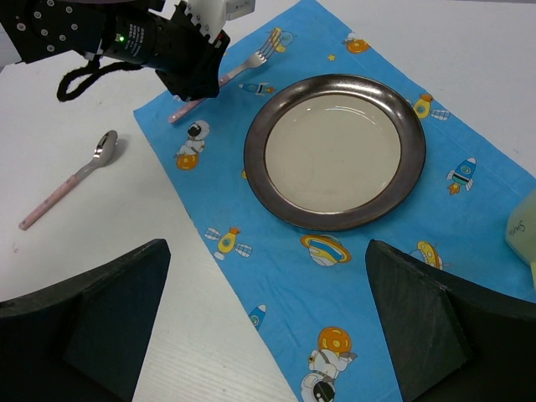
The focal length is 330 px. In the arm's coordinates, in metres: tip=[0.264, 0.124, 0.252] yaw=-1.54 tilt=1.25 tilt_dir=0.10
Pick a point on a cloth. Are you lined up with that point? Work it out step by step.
Cloth: pixel (298, 280)
Going straight down, the gripper lands at: (314, 299)
Offset right in the picture ≈ -0.017 m
Offset up in the picture ≈ 0.022 m
Picture right, in the arm's axes = (cos(yaw), sin(yaw)) = (cos(-1.54), sin(-1.54)) = (0.031, -1.000)
Picture up, in the arm's axes = (-sin(yaw), cos(yaw)) = (1.000, 0.031)
Move = offset right * picture right + offset up * picture up = -0.017 * (0.031, -1.000) + 0.022 * (1.000, 0.031) = (0.021, 0.018) m
New position = tip + move = (0.264, 0.124) + (0.021, 0.018) = (0.285, 0.142) m
Length of the move = sqrt(0.021^2 + 0.018^2) = 0.028 m
Lined up (within 0.02 m)? 0.028 >= 0.02, so no
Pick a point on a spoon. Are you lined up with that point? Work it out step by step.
Spoon: pixel (103, 155)
Going straight down, the gripper lands at: (314, 299)
Offset right in the picture ≈ -0.308 m
Offset up in the picture ≈ 0.219 m
Picture right, in the arm's axes = (cos(yaw), sin(yaw)) = (cos(-1.54), sin(-1.54)) = (0.031, -1.000)
Picture up, in the arm's axes = (-sin(yaw), cos(yaw)) = (1.000, 0.031)
Move = offset right * picture right + offset up * picture up = -0.308 * (0.031, -1.000) + 0.219 * (1.000, 0.031) = (0.209, 0.315) m
New position = tip + move = (0.264, 0.124) + (0.209, 0.315) = (0.473, 0.439) m
Length of the move = sqrt(0.209^2 + 0.315^2) = 0.378 m
Lined up (within 0.02 m)? 0.378 >= 0.02, so no
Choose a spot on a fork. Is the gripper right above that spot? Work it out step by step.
Fork: pixel (260, 58)
Going straight down, the gripper lands at: (314, 299)
Offset right in the picture ≈ -0.064 m
Offset up in the picture ≈ 0.368 m
Picture right, in the arm's axes = (cos(yaw), sin(yaw)) = (cos(-1.54), sin(-1.54)) = (0.031, -1.000)
Picture up, in the arm's axes = (-sin(yaw), cos(yaw)) = (1.000, 0.031)
Move = offset right * picture right + offset up * picture up = -0.064 * (0.031, -1.000) + 0.368 * (1.000, 0.031) = (0.366, 0.075) m
New position = tip + move = (0.264, 0.124) + (0.366, 0.075) = (0.630, 0.199) m
Length of the move = sqrt(0.366^2 + 0.075^2) = 0.374 m
Lined up (within 0.02 m)? 0.374 >= 0.02, so no
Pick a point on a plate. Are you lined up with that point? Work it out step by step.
Plate: pixel (336, 148)
Going straight down, the gripper lands at: (314, 299)
Offset right in the picture ≈ 0.040 m
Offset up in the picture ≈ 0.187 m
Picture right, in the arm's axes = (cos(yaw), sin(yaw)) = (cos(-1.54), sin(-1.54)) = (0.031, -1.000)
Picture up, in the arm's axes = (-sin(yaw), cos(yaw)) = (1.000, 0.031)
Move = offset right * picture right + offset up * picture up = 0.040 * (0.031, -1.000) + 0.187 * (1.000, 0.031) = (0.188, -0.034) m
New position = tip + move = (0.264, 0.124) + (0.188, -0.034) = (0.452, 0.090) m
Length of the move = sqrt(0.188^2 + (-0.034)^2) = 0.191 m
Lined up (within 0.02 m)? 0.191 >= 0.02, so no
